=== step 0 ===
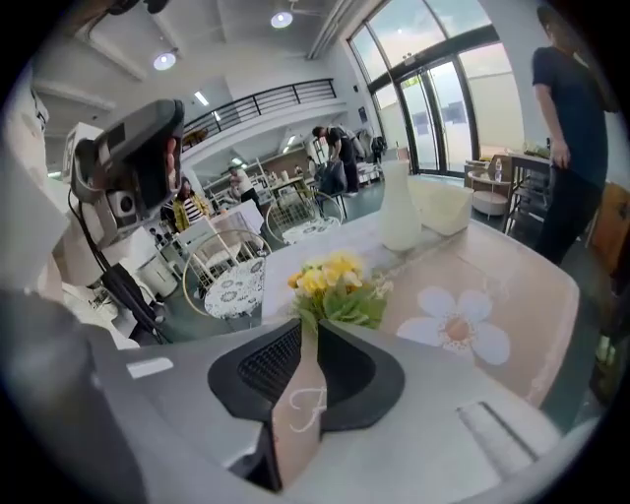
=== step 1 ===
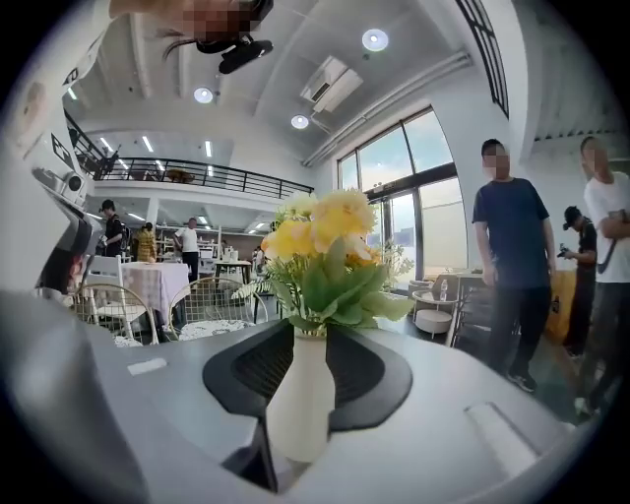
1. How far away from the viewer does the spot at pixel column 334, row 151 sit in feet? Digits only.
14.4
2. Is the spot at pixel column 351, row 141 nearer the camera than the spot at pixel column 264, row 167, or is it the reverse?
spot at pixel column 351, row 141
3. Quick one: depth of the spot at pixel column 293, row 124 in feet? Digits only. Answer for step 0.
12.5
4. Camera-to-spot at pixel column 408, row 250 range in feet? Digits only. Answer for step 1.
9.6
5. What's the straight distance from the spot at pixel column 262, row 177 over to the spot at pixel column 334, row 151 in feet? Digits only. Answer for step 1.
8.4
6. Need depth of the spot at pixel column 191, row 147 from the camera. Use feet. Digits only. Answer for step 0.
10.4
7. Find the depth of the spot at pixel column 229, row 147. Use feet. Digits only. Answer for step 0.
11.2
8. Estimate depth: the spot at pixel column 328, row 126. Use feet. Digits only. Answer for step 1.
13.3
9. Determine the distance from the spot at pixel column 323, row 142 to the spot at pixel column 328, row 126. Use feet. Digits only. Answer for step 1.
2.6
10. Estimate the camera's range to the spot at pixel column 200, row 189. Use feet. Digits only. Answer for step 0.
11.5
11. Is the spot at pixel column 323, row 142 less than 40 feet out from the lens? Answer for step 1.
Yep
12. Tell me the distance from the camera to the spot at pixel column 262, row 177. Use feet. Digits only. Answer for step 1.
14.9
